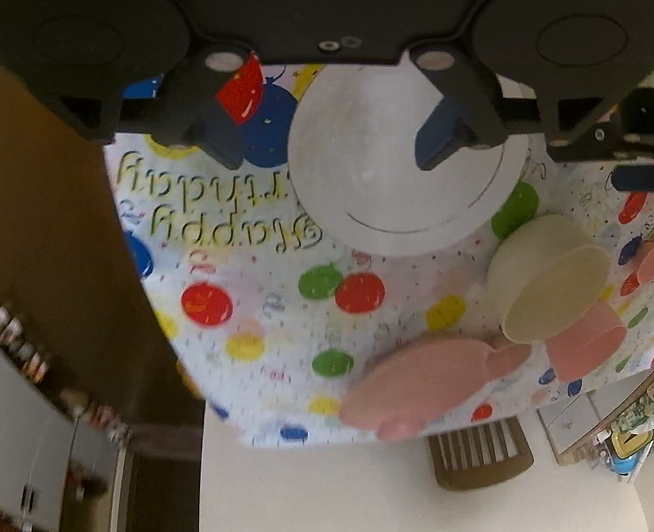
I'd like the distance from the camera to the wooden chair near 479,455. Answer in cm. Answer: 106.5 cm
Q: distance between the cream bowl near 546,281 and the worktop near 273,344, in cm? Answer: 26.9 cm
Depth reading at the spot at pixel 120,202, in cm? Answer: 21.7 cm
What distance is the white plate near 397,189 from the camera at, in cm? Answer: 23.4 cm
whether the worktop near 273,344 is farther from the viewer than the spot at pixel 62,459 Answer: nope
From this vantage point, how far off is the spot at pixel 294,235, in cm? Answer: 25.2 cm
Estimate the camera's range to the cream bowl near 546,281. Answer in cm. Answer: 29.5 cm
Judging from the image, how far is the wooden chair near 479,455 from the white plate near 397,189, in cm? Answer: 120.8 cm
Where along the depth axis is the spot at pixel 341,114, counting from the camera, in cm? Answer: 19.5 cm
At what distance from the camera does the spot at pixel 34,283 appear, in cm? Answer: 121.5 cm
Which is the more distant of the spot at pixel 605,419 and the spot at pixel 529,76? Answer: the spot at pixel 605,419
